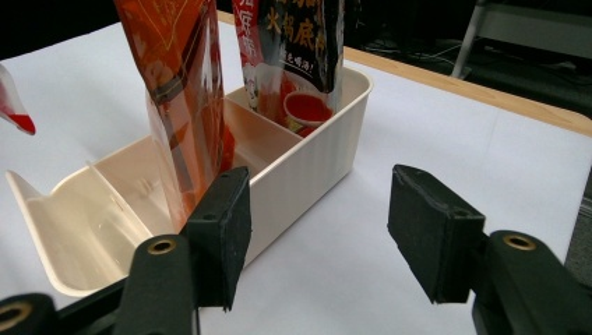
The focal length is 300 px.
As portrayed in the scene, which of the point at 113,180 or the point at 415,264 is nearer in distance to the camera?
the point at 415,264

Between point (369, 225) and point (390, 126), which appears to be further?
point (390, 126)

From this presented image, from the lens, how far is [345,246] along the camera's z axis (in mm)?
237

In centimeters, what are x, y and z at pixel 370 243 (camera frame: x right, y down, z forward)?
(6.0, 5.9, 23.8)

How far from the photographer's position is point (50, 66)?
0.48m

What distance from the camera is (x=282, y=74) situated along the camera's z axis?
0.23m

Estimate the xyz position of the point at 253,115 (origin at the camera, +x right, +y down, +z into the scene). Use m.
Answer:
(-0.036, -0.047, 0.267)

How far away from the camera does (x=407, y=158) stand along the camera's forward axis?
301 mm

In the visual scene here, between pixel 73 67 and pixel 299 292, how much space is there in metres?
0.51

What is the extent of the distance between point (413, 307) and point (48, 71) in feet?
1.93

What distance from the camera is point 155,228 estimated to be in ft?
0.83

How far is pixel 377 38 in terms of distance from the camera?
202.7 cm

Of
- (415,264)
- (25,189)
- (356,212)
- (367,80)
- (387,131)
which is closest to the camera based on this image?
(415,264)

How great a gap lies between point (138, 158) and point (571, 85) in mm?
2049

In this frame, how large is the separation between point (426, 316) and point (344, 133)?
137mm

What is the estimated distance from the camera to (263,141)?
0.27m

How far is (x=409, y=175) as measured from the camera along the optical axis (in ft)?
0.30

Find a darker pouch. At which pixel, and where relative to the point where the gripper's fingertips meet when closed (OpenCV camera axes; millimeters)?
(300, 48), offset (-5, -92, 97)
